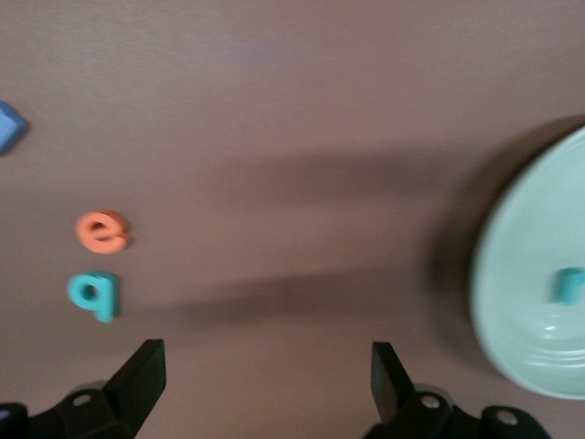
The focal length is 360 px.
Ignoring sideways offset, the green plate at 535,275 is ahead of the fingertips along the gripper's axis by 7.3 cm.
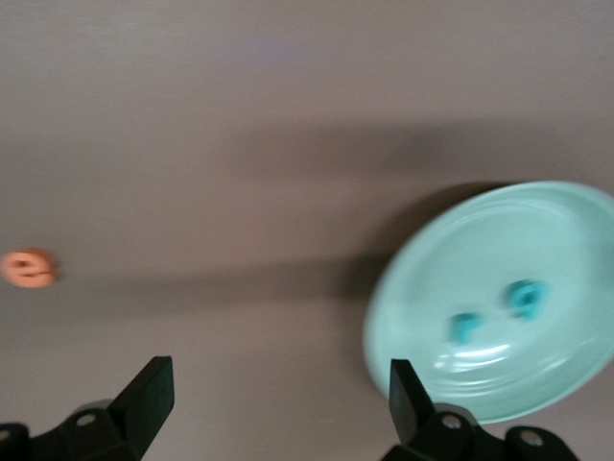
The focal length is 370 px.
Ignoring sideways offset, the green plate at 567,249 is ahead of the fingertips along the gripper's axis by 10.4 cm.
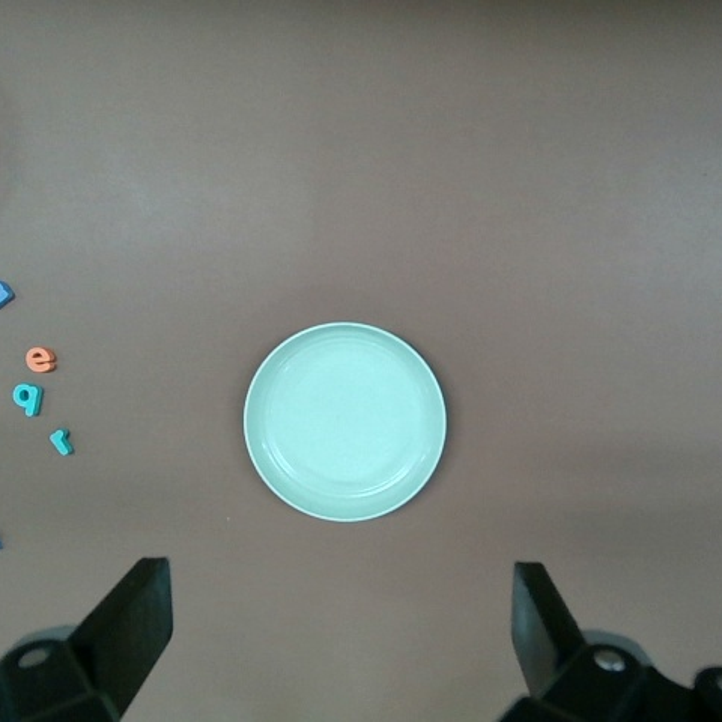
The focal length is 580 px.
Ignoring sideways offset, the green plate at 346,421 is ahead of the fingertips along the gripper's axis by 42.5 cm.
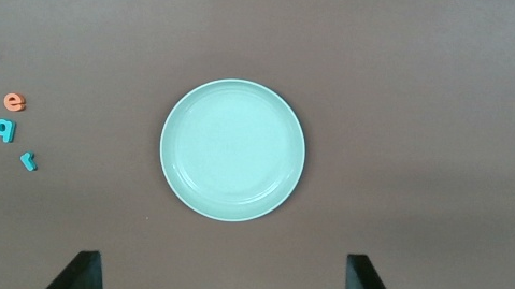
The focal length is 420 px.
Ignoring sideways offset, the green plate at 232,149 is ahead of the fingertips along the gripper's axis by 42.5 cm.
